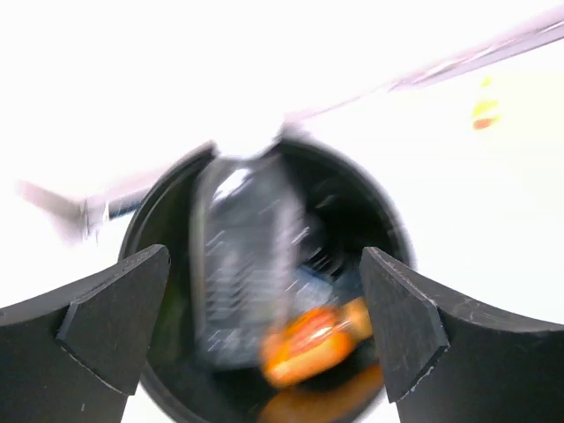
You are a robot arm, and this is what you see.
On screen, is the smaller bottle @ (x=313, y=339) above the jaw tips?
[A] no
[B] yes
[A]
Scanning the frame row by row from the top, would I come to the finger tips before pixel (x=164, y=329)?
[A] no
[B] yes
[B]
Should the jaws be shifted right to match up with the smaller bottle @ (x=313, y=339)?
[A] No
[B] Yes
[B]
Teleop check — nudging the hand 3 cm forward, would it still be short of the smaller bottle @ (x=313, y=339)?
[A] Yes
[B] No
[A]
